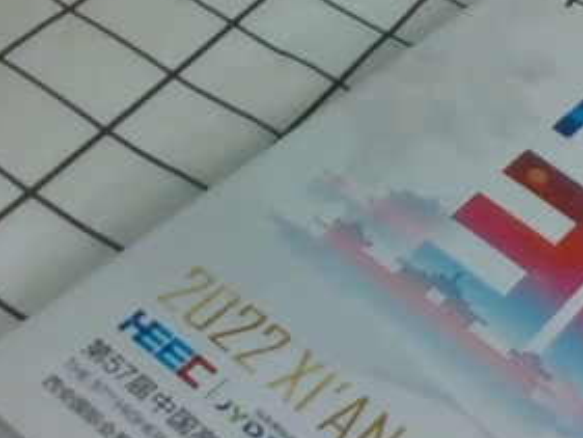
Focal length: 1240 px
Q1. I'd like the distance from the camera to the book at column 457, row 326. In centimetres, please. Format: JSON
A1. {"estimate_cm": 39.1}

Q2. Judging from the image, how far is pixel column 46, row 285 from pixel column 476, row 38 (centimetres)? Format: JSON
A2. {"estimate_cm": 20.7}

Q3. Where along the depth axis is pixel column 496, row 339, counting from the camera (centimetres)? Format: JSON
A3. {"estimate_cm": 39.1}

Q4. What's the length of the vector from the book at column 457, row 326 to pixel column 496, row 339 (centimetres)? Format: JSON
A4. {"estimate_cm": 1.3}

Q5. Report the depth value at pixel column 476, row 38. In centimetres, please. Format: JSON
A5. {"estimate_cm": 49.6}

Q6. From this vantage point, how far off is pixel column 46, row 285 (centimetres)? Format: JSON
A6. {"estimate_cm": 38.7}

